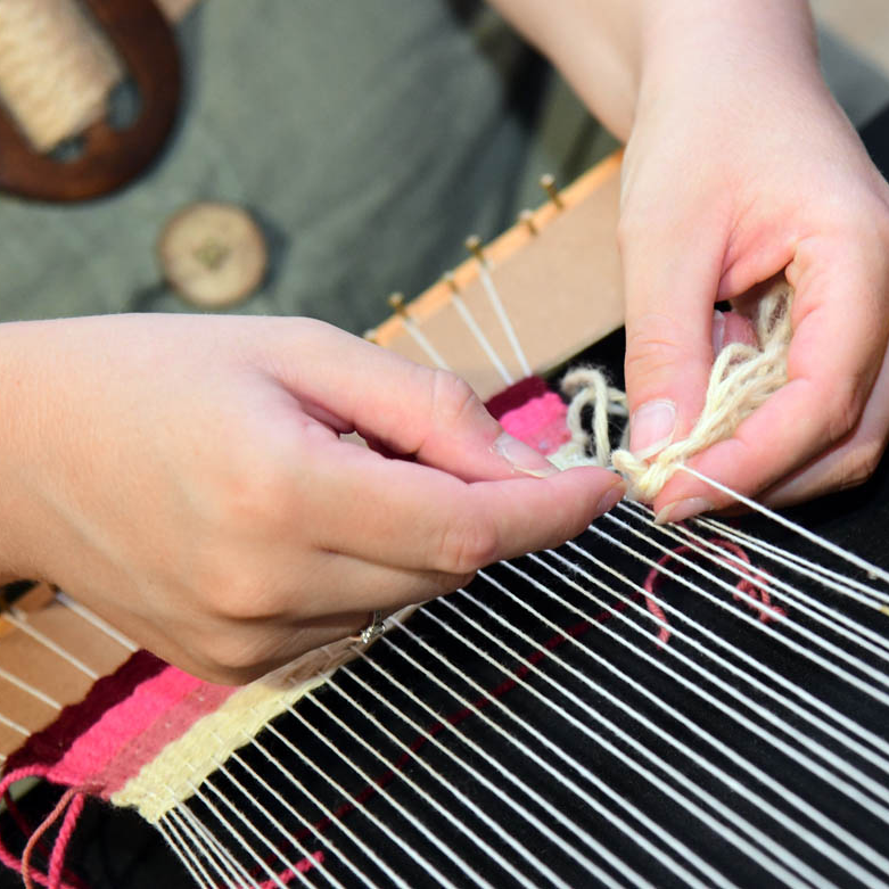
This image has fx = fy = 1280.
Compute the depth of the point at (829, 384) in camera coordinates. Answer in centimetres.

25.1

Not the pixel distance, the real one: how far is the point at (829, 384) from the wooden disc located at (213, 254)? Answer in centimetres.

21.6

What's the range from the camera to the wooden disc located at (213, 254)? Answer in centimetres.

40.3

